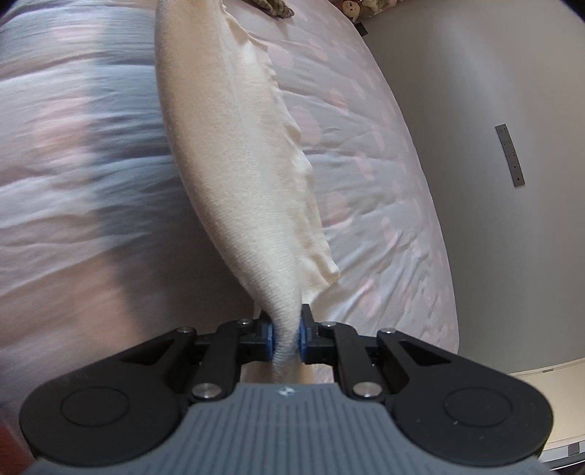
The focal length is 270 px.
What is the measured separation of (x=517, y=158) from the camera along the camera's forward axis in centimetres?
125.7

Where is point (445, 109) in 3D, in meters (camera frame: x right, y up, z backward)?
(1.061, 0.932, -1.473)

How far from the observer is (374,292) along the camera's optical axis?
0.471 meters

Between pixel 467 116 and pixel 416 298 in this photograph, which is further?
pixel 467 116

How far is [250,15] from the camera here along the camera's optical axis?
375 millimetres

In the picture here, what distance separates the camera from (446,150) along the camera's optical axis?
155.4 centimetres

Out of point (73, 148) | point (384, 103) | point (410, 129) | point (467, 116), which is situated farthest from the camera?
point (410, 129)

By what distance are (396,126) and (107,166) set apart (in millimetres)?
1007

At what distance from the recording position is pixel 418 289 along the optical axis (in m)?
0.676

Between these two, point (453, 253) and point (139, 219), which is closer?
point (139, 219)

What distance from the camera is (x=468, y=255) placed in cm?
162.2

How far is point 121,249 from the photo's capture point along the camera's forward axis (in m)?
0.185

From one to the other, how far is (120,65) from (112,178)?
0.134 metres

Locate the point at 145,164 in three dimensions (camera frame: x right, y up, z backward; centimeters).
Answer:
(-12.7, 7.2, -21.2)

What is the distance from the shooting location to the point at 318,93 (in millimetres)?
480

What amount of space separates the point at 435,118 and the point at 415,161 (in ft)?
2.857

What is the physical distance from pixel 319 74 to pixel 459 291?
6.001 ft

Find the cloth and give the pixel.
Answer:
[238, 164]
